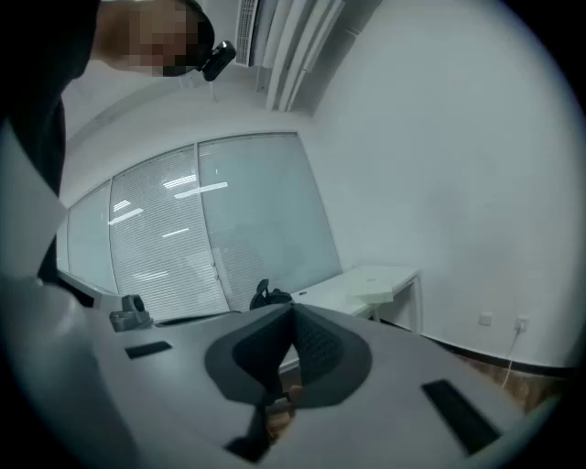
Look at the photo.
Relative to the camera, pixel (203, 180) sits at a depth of 107.6 centimeters.
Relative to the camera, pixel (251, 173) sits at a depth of 120.9 centimeters.
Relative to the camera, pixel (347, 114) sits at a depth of 102.6 centimeters.
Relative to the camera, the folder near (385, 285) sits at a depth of 68.8 centimeters.
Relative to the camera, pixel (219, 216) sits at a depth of 108.5 centimeters.
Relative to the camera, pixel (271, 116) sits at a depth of 134.1 centimeters.
